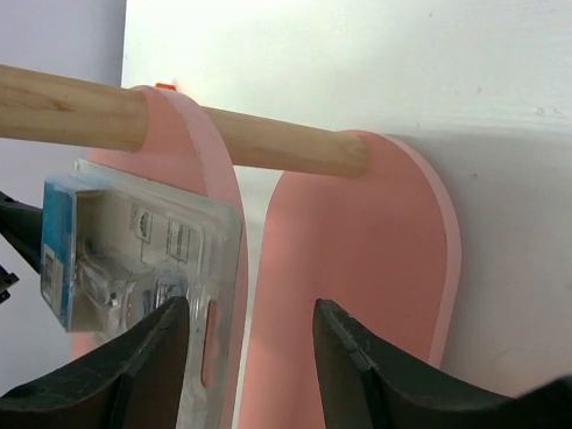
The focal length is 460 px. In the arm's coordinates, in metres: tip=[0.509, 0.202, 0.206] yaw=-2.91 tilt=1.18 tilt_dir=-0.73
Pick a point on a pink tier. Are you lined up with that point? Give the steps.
Pink tier: at (372, 243)
Spot straight below the gripper: (519, 273)
Gap right in the picture ≈ -0.084 m
Gap up in the picture ≈ 0.017 m
Picture right, in the arm's axes = (cos(yaw), sin(yaw)) = (cos(-2.91), sin(-2.91)) = (-0.973, -0.230)
Picture up, in the arm's axes = (-sin(yaw), cos(yaw)) = (0.230, -0.973)
Move = gap right * picture right + gap up * picture up = -0.084 * (-0.973, -0.230) + 0.017 * (0.230, -0.973) = (0.086, 0.003) m
Goal = tip + move = (0.509, 0.202) + (0.086, 0.003) = (0.595, 0.205) m
Distance to move = sqrt(0.086^2 + 0.003^2) = 0.086 m
Lined up (within 0.02 m)? 0.086 >= 0.02, so no
